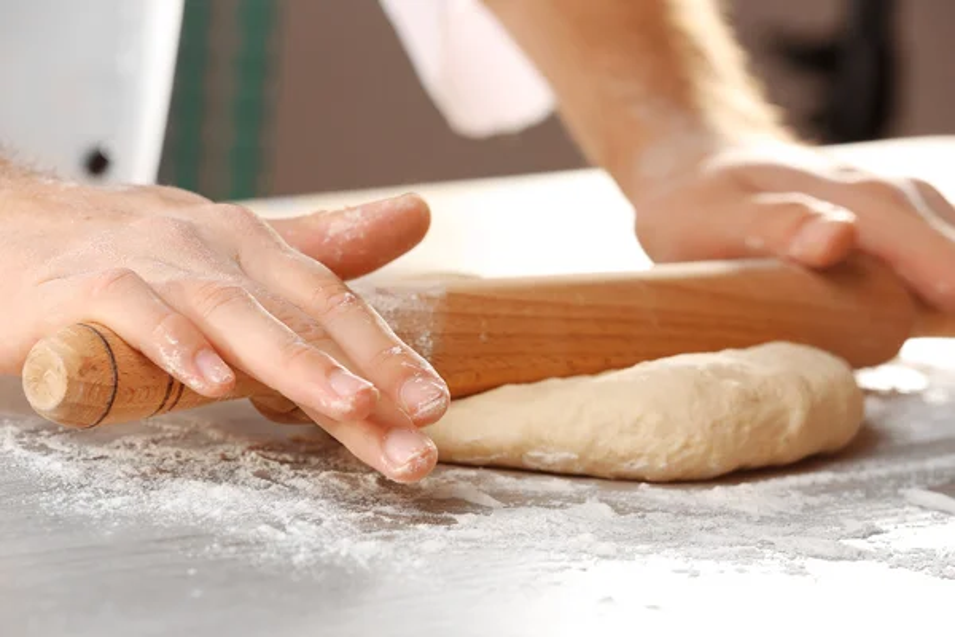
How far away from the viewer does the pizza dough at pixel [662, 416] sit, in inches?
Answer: 30.1
